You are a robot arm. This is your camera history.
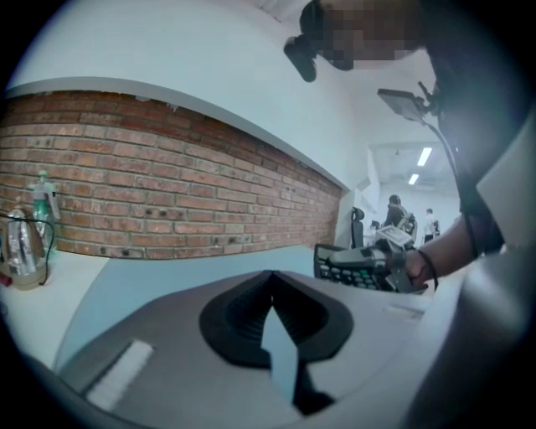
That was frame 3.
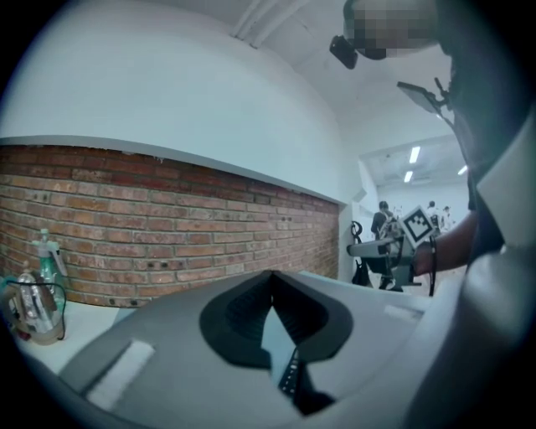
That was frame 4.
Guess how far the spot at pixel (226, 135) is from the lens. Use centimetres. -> 51.3
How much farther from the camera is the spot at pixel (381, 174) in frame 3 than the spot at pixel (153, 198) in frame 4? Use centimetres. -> 367.5
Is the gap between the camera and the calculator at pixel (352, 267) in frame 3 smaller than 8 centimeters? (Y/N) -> N
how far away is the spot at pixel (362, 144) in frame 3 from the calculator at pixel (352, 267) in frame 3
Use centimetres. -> 195.1
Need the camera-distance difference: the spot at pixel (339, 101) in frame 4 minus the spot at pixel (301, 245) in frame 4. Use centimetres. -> 53.8
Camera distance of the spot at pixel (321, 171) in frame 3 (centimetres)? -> 101.2
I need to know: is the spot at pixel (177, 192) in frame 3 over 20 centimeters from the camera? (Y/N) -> Y
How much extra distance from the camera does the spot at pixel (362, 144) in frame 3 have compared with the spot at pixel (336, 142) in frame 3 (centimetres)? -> 35.2
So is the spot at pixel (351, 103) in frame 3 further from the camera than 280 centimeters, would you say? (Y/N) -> N
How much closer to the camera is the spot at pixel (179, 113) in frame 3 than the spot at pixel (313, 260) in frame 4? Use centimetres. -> 71.6
